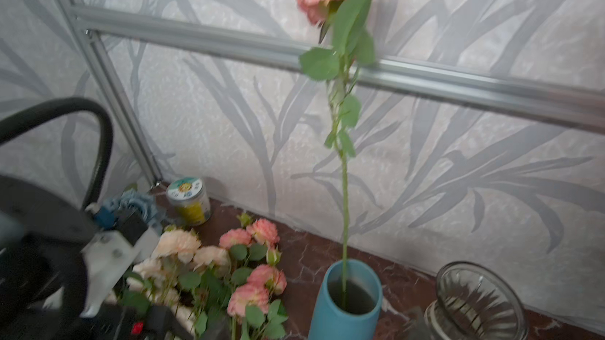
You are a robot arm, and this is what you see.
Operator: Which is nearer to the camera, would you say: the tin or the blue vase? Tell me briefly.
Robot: The nearer one is the blue vase.
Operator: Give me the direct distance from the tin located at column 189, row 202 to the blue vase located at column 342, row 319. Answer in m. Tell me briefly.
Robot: Best guess: 0.452 m.
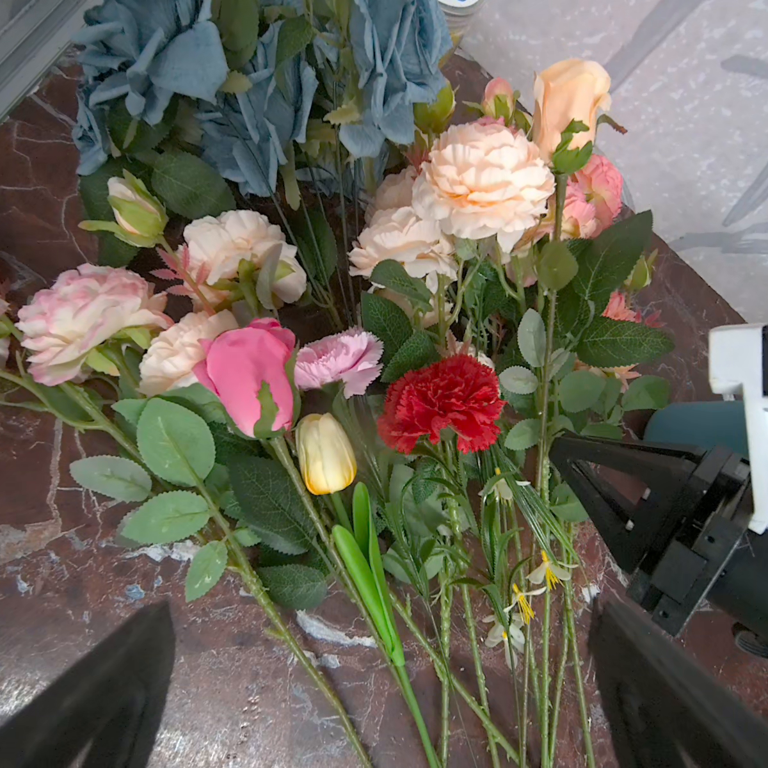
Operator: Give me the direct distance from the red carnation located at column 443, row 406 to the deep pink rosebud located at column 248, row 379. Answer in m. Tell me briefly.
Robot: Best guess: 0.103 m.
